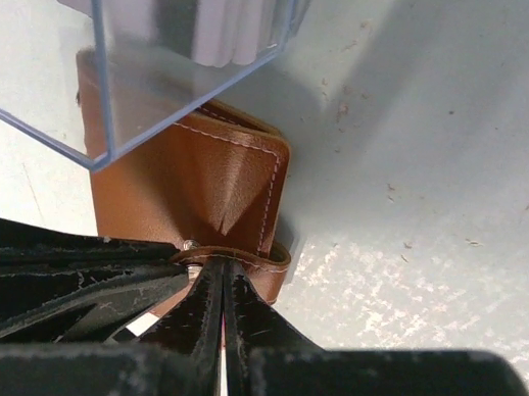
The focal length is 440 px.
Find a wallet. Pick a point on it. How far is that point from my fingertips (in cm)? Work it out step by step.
Where the fingertips would meet: at (223, 268), depth ≈ 14.9 cm
Wallet: at (187, 193), depth ≈ 14.5 cm
Ahead = object depth - fingertip depth = 14.5 - 14.9 = -0.4 cm
Right of the fingertips ≈ -1.2 cm
Down from the fingertips ≈ -2.5 cm
Total distance = sqrt(ahead^2 + right^2 + down^2) = sqrt((-0.4)^2 + (-1.2)^2 + (-2.5)^2) = 2.8 cm
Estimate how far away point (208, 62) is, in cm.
10.5
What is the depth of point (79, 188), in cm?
20.5
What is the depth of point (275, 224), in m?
0.136
